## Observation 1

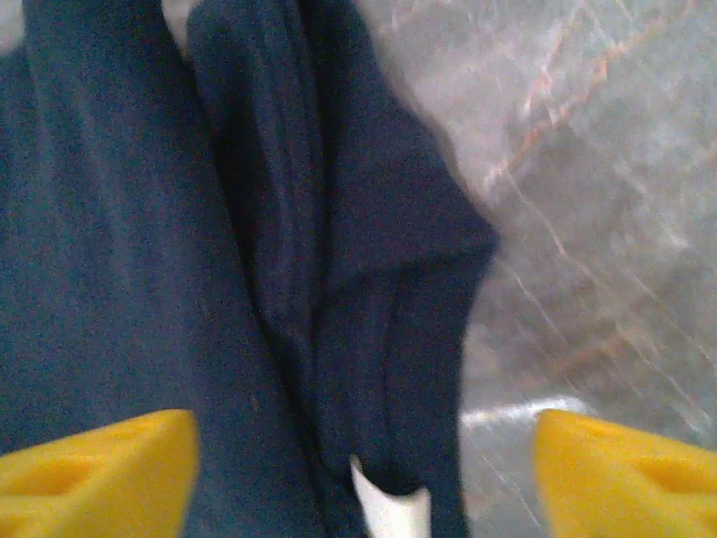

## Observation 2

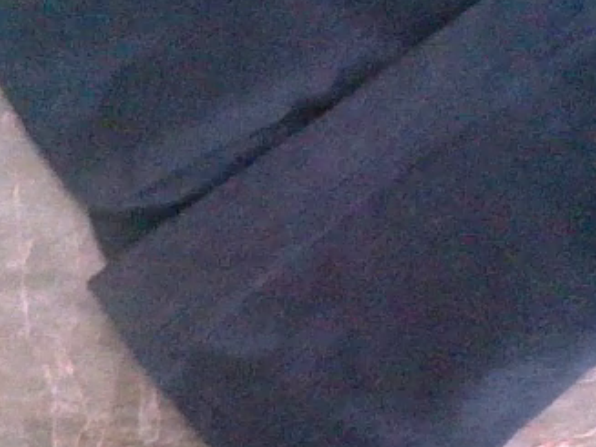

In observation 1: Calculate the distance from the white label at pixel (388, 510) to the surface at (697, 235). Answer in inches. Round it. 4 in
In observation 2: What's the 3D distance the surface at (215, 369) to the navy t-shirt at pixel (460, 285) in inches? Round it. 2 in
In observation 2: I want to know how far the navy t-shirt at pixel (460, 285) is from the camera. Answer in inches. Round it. 6 in
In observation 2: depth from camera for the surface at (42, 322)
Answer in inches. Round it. 6 in
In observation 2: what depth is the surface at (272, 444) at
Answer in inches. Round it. 6 in
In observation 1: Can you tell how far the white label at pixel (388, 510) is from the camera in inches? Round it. 5 in
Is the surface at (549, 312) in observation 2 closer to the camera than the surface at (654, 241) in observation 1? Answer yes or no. No
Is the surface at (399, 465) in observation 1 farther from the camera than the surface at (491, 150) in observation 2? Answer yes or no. No
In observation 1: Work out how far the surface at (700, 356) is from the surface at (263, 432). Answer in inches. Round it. 4 in
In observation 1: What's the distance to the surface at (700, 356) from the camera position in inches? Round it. 4 in
